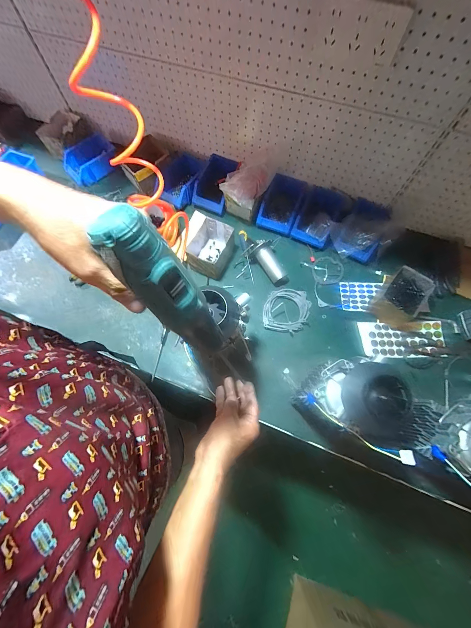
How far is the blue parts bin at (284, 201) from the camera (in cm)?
85.6
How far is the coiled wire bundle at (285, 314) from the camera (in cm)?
76.1
